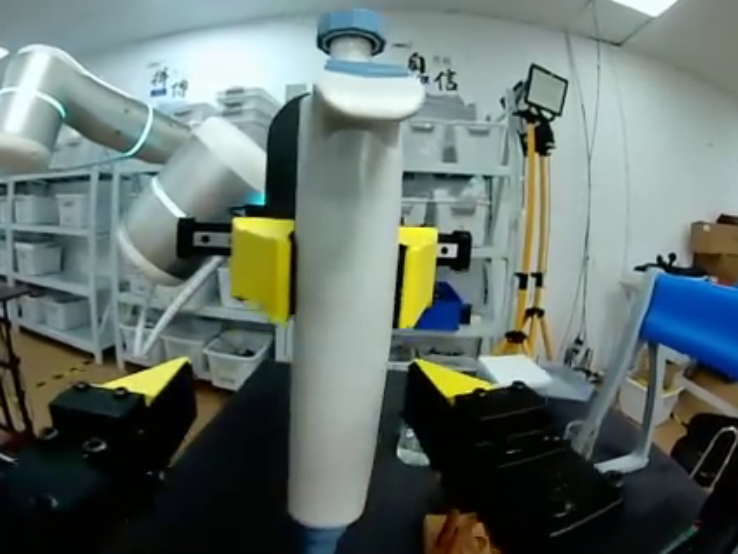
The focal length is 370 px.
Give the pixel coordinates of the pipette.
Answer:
(346, 176)

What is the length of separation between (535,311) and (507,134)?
38.54 inches

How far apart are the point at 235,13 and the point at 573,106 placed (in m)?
2.633

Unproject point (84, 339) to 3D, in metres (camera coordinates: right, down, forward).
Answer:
(-2.010, 0.528, 2.038)

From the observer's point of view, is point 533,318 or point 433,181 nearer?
point 533,318

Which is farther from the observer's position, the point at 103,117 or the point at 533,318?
the point at 533,318

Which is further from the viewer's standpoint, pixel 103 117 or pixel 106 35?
pixel 106 35

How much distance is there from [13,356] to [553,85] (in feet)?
8.905

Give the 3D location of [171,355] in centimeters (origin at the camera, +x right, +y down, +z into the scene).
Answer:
(-116.3, 50.3, 194.3)

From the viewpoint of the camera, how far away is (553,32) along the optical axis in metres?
2.124

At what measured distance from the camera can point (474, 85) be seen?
2214 millimetres

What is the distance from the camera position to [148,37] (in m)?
2.183

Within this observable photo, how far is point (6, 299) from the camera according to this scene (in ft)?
2.795

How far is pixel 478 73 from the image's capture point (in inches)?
86.61

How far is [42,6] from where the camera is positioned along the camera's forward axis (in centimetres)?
126.4

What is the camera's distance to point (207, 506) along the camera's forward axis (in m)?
0.313

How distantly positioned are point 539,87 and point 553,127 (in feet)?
3.128

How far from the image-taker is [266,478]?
385 millimetres
